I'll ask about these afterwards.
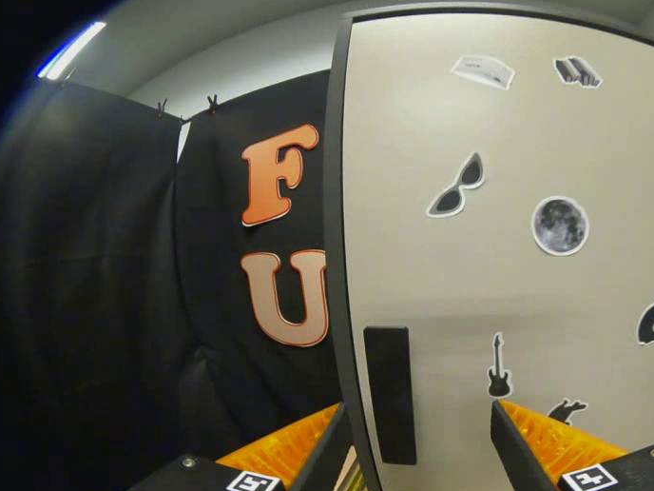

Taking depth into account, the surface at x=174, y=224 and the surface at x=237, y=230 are 27.4 cm apart.
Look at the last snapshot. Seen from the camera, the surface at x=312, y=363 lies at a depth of 80.7 cm.
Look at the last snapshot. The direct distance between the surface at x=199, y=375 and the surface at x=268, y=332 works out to 32.2 cm.
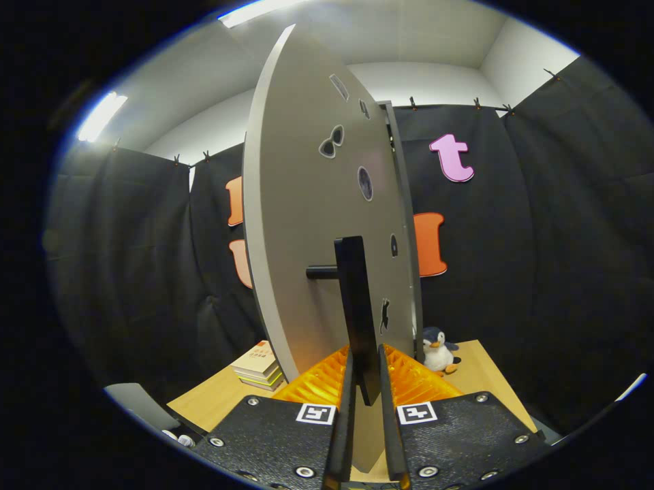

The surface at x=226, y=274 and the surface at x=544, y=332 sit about 161.0 cm from each other.
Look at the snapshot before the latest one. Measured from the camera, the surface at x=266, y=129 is 90.6 cm away.
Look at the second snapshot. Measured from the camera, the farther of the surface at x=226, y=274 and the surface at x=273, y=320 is the surface at x=226, y=274.
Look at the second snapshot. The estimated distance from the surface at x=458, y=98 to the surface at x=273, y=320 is 129.3 cm.
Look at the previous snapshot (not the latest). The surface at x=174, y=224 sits 98.6 cm from the camera.
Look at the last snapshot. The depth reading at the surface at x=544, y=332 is 54.8 cm.
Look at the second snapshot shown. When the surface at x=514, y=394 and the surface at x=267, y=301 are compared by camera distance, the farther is the surface at x=514, y=394.
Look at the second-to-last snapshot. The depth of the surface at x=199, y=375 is 88.4 cm.
